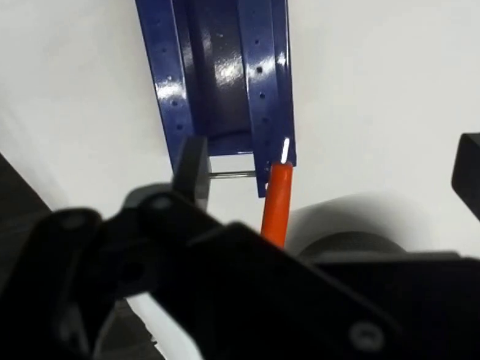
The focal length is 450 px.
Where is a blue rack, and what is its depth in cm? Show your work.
Location: (216, 59)
Endpoints: (153, 85), (291, 73)
Size in pixels = √((291 − 153)² + (85 − 73)²) = 139 px
Physical size ≈ 11.8 cm
Distance from the camera = focal length × physical size ÷ size in pixels = 450 × 11.8 ÷ 139 = 38.2 cm
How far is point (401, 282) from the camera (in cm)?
8.8
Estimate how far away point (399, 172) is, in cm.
48.9
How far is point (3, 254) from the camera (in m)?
1.780
